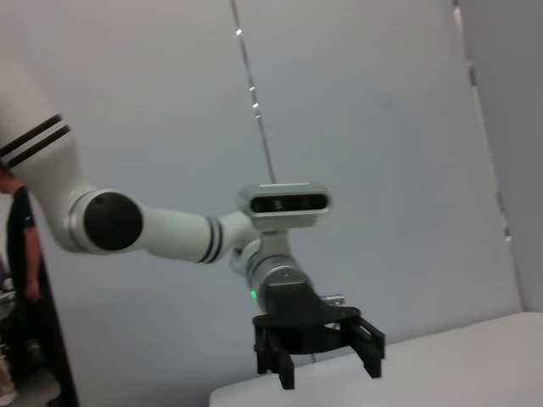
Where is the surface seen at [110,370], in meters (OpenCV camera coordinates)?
(-0.284, 0.283, 0.885)

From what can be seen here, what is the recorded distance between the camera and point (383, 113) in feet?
3.051

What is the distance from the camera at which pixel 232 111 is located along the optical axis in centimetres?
89.7

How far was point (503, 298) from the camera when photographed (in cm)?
95.9

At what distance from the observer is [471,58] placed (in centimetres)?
94.3

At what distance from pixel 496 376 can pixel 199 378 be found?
1.577 ft

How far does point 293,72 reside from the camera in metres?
0.908

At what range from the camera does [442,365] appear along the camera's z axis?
2.572ft

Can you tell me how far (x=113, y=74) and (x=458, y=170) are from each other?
2.078 ft

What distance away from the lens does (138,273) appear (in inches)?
35.09

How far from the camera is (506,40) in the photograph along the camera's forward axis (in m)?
0.850

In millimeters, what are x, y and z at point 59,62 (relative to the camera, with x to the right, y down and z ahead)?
(-362, -237, 864)

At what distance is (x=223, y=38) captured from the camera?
35.17 inches

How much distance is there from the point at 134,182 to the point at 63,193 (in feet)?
1.202

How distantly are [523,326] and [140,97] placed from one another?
75.9 cm

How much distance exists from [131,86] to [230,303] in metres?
0.413

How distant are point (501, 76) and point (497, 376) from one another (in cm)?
49.0

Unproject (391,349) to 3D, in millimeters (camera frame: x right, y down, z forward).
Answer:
(199, 253, 898)
